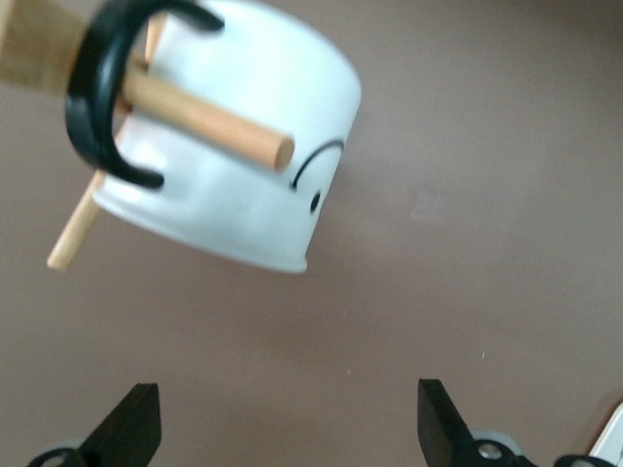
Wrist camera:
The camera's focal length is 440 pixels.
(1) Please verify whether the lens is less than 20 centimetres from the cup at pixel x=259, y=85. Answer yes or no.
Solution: yes
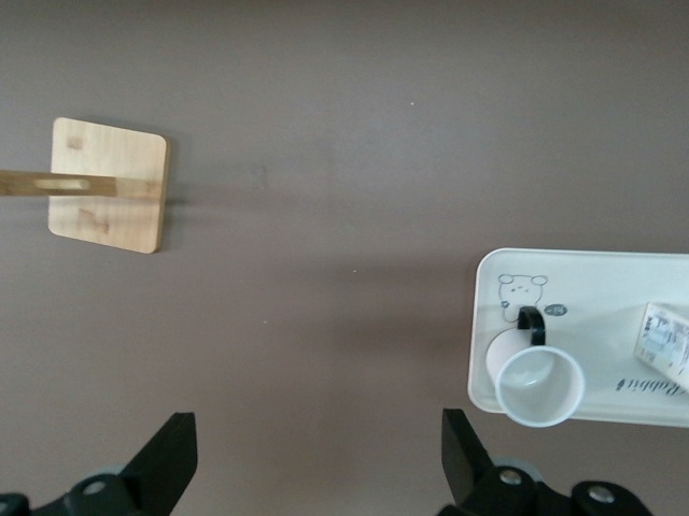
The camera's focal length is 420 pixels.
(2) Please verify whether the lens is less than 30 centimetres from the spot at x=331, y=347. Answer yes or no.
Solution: no
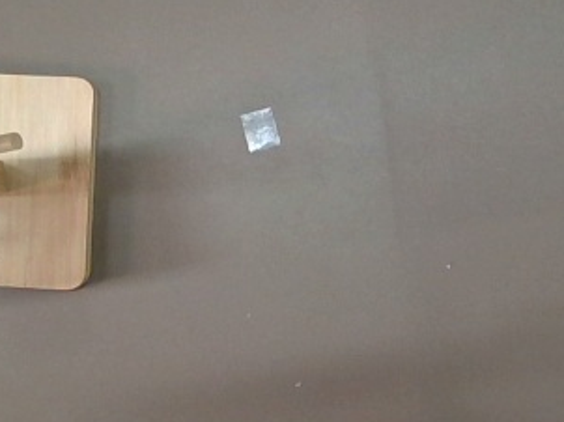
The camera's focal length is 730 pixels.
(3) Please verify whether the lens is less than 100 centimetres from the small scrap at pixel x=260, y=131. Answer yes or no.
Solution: yes
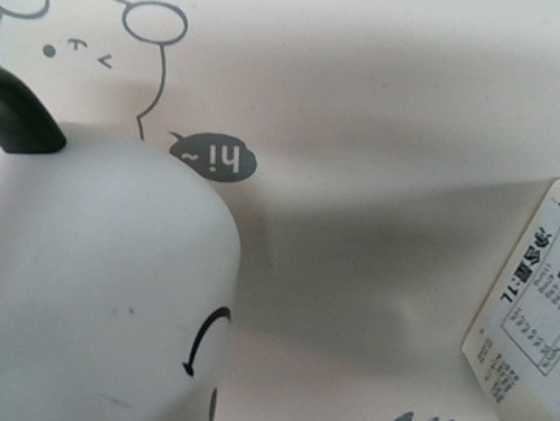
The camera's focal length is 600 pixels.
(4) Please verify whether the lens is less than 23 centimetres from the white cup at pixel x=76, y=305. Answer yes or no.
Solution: yes
